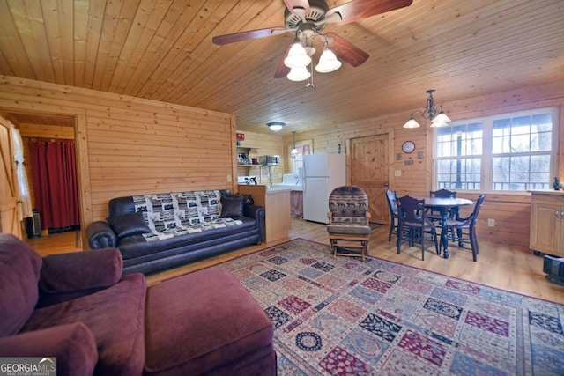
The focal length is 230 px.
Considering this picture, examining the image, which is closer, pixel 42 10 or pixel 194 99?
pixel 42 10

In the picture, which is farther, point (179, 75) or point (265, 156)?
point (265, 156)

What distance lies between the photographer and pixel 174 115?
3934 millimetres

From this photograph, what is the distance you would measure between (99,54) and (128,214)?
1876 mm

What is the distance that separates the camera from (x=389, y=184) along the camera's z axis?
203 inches

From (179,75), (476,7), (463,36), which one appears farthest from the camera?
(179,75)

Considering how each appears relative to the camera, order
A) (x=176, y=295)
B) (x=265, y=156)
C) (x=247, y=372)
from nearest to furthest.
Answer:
(x=247, y=372) → (x=176, y=295) → (x=265, y=156)

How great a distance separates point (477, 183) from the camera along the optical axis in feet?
13.5

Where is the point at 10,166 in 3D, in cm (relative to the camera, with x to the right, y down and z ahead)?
(-422, -33, 357)

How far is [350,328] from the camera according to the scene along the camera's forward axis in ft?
5.92

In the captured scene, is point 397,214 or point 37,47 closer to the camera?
point 37,47

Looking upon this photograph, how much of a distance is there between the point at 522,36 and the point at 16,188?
6951 mm

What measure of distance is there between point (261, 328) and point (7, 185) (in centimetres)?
456

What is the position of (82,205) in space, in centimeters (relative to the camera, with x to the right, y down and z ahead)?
(-275, 24, 317)

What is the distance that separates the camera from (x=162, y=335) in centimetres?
107

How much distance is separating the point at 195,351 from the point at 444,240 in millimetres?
3458

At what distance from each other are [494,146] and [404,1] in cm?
394

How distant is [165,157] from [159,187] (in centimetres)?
51

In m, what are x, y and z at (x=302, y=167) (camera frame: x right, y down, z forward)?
(0.52, -0.51, 5.74)

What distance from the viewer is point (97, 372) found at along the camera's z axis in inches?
34.5

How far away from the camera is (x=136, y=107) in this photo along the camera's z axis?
3555 millimetres

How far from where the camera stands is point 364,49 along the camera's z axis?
235 centimetres

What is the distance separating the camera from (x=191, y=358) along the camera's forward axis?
1.01 meters
